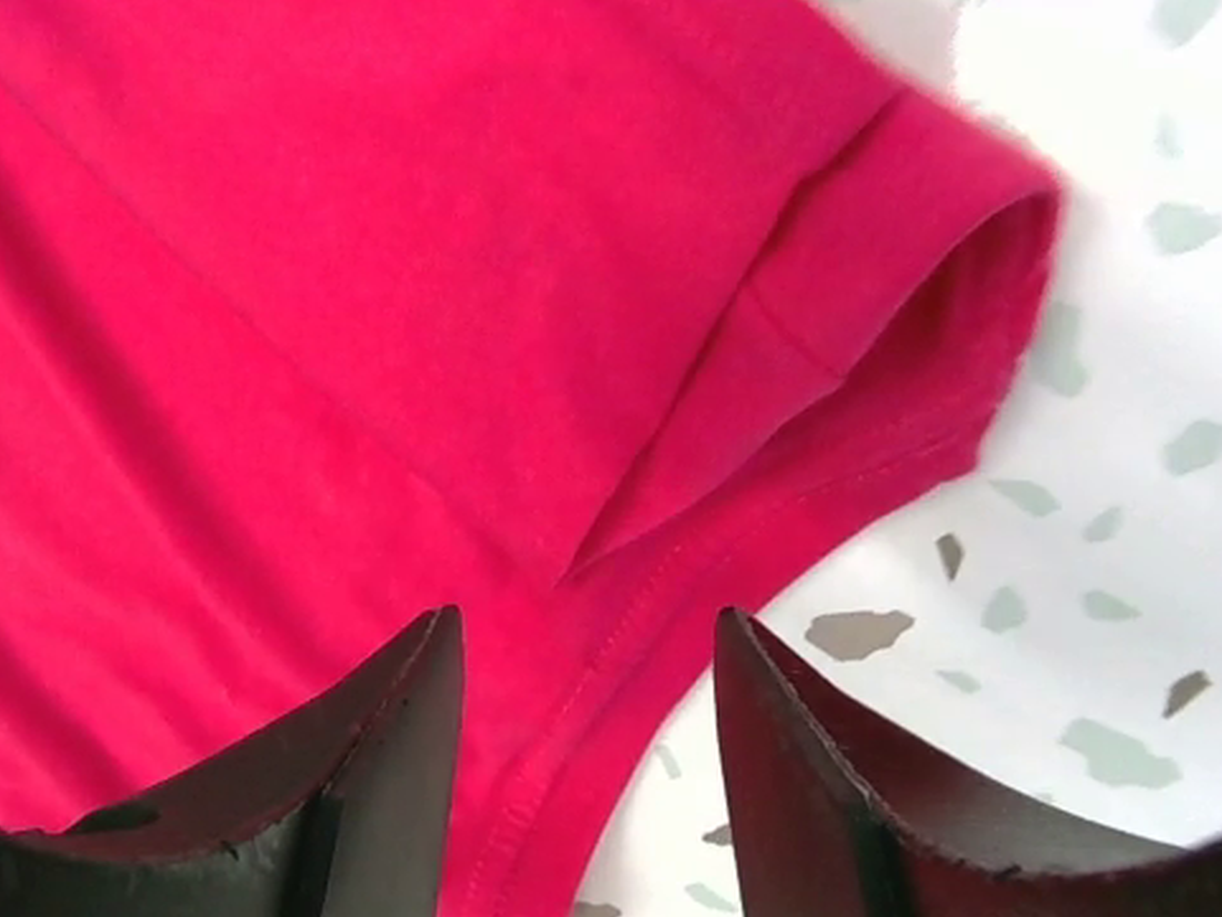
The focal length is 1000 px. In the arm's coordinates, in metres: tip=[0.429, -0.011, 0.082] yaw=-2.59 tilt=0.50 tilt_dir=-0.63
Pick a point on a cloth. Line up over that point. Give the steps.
Cloth: pixel (278, 273)
Where the gripper would land: (644, 491)
Gap right in the picture ≈ -0.074 m
Gap up in the picture ≈ 0.040 m
Picture right, in the arm's axes = (cos(yaw), sin(yaw)) = (cos(-2.59), sin(-2.59)) = (-0.852, -0.524)
Picture up, in the arm's axes = (-sin(yaw), cos(yaw)) = (0.524, -0.852)
Move = gap right × picture right + gap up × picture up = -0.074 × (-0.852, -0.524) + 0.040 × (0.524, -0.852) = (0.084, 0.005) m
New position = tip + move = (0.429, -0.011) + (0.084, 0.005) = (0.513, -0.006) m
Length of the move = √(0.084² + 0.005²) = 0.084 m
Lined up to begin with (within 0.02 m)? 0.084 ≥ 0.02, so no
